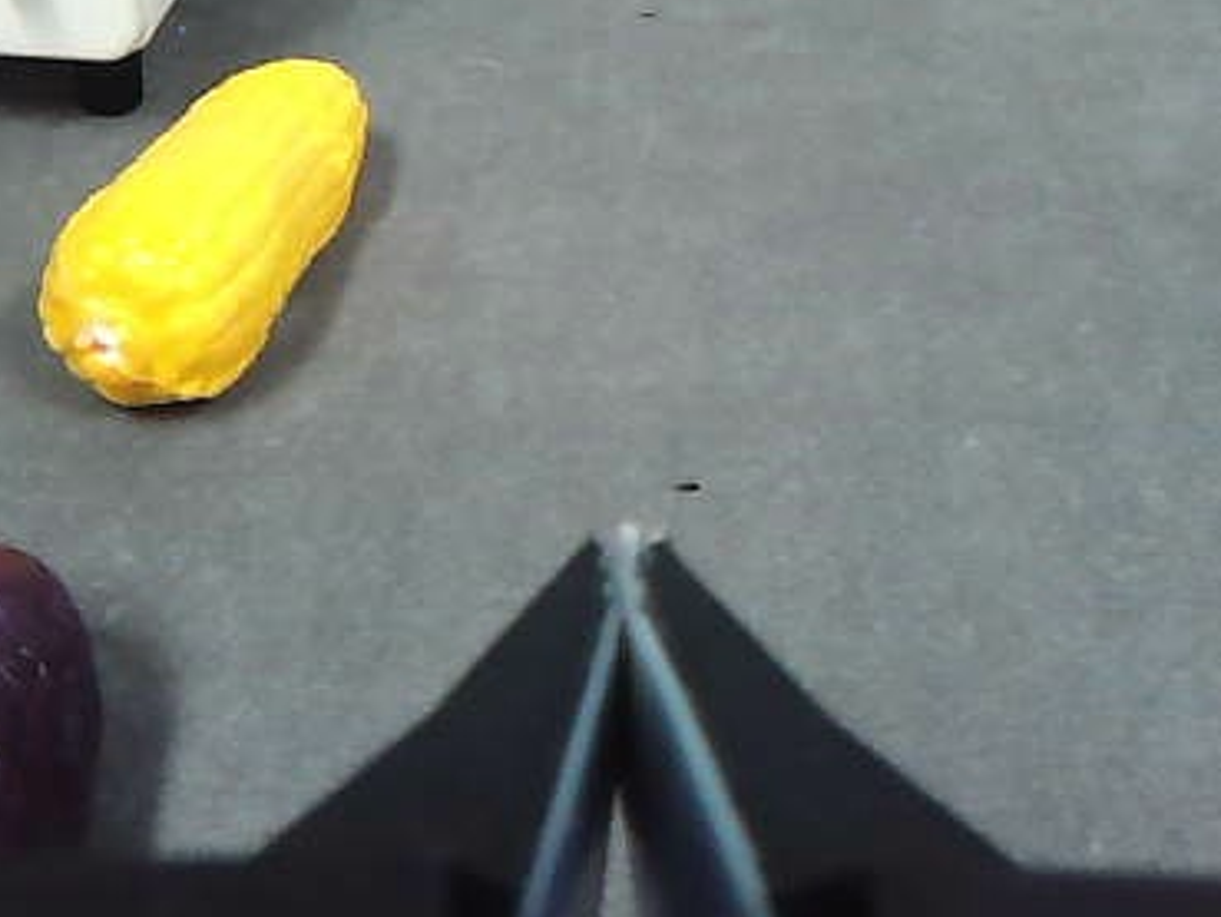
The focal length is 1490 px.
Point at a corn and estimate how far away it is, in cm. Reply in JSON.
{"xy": [170, 273], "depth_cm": 30.3}
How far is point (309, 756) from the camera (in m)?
0.252
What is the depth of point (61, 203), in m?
0.390
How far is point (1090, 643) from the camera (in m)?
0.287
